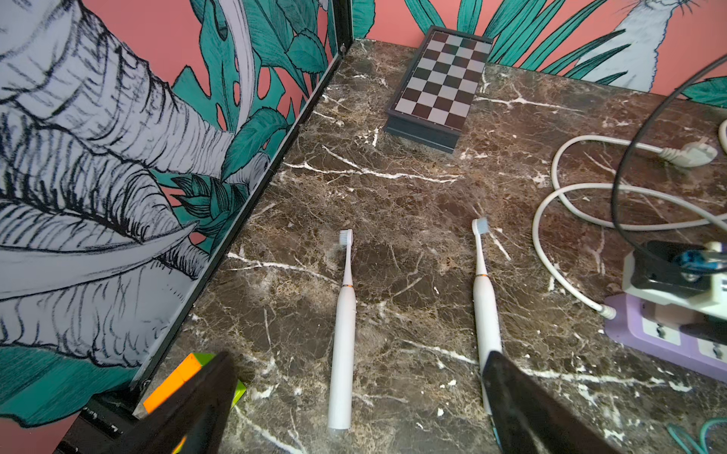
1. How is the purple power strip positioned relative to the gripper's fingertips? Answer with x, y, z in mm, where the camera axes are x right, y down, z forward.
(290, 59, 178)
